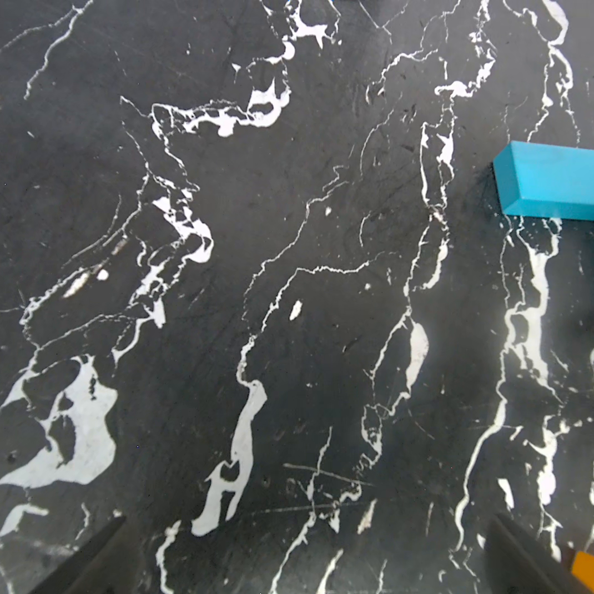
* **end effector line-up move for the short teal block at pixel column 554, row 181:** 12 centimeters to the right, 6 centimeters up
* **gripper advance to level with the short teal block at pixel column 554, row 181:** 13 centimeters
